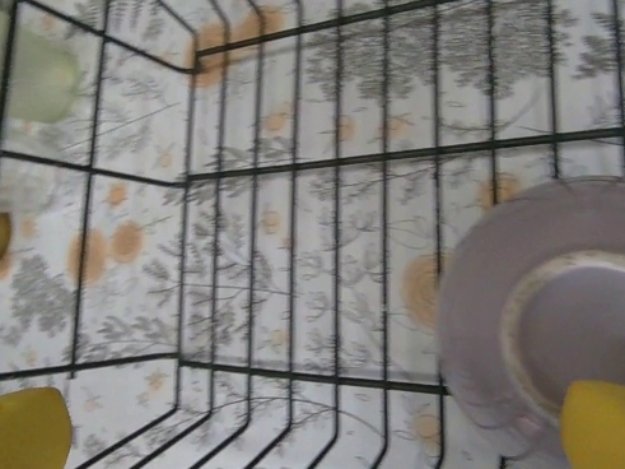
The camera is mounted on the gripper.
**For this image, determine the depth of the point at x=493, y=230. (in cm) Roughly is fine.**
Roughly 18 centimeters.

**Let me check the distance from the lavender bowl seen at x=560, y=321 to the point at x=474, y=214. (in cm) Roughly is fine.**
Roughly 11 centimeters.

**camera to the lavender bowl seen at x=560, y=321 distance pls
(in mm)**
Roughly 144 millimeters.

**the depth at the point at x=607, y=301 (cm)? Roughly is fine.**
Roughly 14 centimeters.

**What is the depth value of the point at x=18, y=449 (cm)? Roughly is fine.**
Roughly 8 centimeters.

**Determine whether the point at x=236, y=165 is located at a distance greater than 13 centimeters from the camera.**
Yep.

